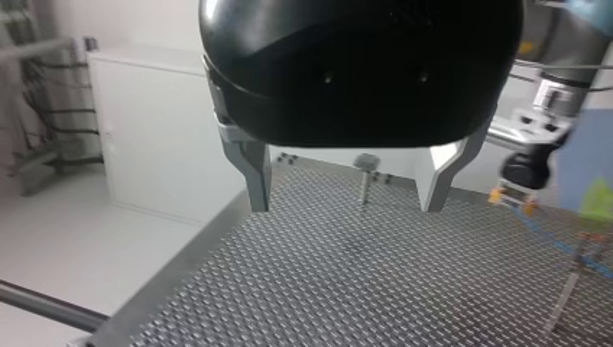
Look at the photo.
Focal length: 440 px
Check if the clip-topped post at (367, 162) is closer to camera than the point at (114, 15). (Y/N)
Y
Judging from the image, how far is the clip-topped post at (367, 162) from the point at (87, 153)? Tell me briefly.
6.4 feet or so.
distance camera the point at (91, 214)
Tell me briefly.
Close to 6.8 feet.
need distance the point at (114, 15) to the point at (91, 214)
Answer in a sentence.
They're about 3.0 feet apart.
Depth ordering question: the point at (87, 153) in front of the point at (190, 35) relative to the camera? (Y/N)
N
Of the point at (49, 152) and the point at (149, 75), which lies nearer to the camera? Tell me briefly.
Looks like the point at (149, 75).
How far away from the viewer does the point at (142, 206) sit? Tell me briefly.
Somewhere near 6.8 feet.
I want to know how far the point at (190, 35) is from the point at (142, 206). Tell me briefly.
Around 2.7 feet.
